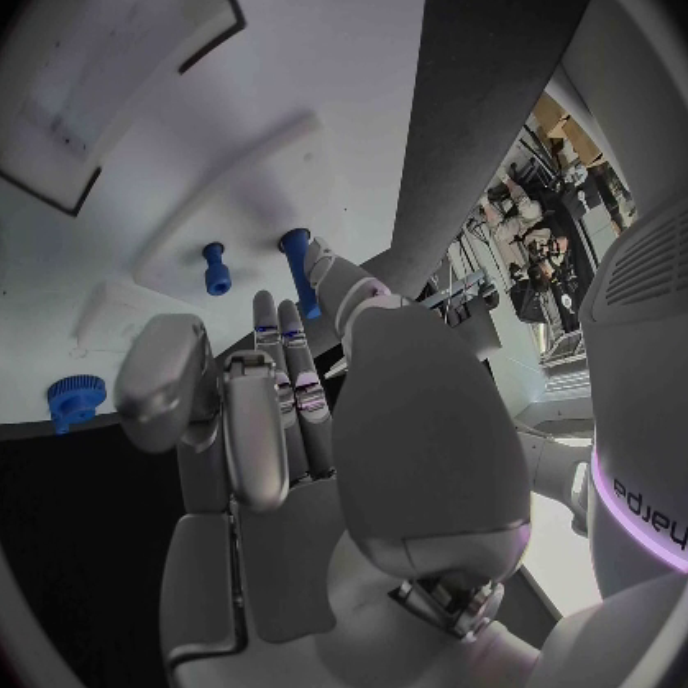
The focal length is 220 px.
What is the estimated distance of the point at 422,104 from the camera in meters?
0.09

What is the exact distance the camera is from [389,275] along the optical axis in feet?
1.08

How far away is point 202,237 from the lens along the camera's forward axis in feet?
0.31

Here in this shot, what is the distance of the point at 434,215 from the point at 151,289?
26.2 cm

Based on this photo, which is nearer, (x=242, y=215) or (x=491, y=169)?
(x=242, y=215)

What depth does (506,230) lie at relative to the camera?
2.04 m

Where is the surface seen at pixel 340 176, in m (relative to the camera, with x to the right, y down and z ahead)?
(-0.002, -0.078, 0.115)

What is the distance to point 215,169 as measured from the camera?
0.237 ft

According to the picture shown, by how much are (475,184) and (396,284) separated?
20.9cm

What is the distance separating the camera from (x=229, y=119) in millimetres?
59

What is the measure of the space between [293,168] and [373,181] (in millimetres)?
63

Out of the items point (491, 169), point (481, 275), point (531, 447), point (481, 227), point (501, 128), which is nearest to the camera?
point (501, 128)

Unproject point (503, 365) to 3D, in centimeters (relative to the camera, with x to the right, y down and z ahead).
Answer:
(224.4, 23.7, 264.0)

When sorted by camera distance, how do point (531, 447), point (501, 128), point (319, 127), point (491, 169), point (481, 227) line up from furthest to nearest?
point (481, 227)
point (531, 447)
point (491, 169)
point (501, 128)
point (319, 127)

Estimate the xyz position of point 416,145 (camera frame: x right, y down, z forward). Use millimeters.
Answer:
(47, -106, 120)

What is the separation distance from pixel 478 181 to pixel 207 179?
0.24 m

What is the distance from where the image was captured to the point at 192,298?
0.13 m

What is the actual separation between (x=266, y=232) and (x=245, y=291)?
5.7 centimetres

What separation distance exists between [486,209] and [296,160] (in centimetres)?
285.9

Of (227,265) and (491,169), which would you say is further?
(491,169)

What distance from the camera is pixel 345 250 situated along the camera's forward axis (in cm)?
19.3

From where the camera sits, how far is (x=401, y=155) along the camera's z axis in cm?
12.0

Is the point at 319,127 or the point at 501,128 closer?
the point at 319,127
